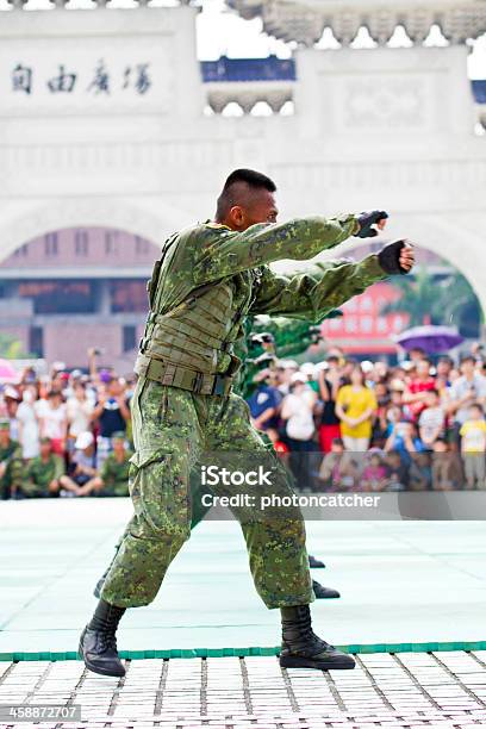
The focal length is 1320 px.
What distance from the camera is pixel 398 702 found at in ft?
11.1

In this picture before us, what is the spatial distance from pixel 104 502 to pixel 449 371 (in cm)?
358

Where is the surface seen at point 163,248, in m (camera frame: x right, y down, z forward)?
(-0.23, -0.34, 3.91)

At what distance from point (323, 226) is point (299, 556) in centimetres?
99

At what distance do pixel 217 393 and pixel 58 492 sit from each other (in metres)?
9.91

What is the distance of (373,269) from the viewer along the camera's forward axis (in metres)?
3.77

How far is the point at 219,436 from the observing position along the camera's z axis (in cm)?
388

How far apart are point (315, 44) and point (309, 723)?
2123cm

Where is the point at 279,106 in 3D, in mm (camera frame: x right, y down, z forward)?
(645, -4575, 23484)

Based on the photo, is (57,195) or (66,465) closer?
(66,465)

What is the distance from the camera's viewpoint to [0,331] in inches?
2424

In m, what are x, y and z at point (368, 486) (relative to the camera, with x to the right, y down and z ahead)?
(1.12, 1.09, 11.77)

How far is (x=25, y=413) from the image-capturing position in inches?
519

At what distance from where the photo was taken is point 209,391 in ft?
12.5

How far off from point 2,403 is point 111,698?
10459 millimetres

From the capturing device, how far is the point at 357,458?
1179cm

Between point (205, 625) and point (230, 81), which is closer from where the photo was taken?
point (205, 625)

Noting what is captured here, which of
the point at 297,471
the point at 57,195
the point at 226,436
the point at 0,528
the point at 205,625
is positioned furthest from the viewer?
the point at 57,195

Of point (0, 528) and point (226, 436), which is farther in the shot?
point (0, 528)

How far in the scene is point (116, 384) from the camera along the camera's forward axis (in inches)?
525

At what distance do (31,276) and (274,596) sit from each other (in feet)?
192

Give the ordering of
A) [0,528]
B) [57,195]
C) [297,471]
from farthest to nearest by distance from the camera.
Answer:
[57,195] → [297,471] → [0,528]

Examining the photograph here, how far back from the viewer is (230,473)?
3.85 meters
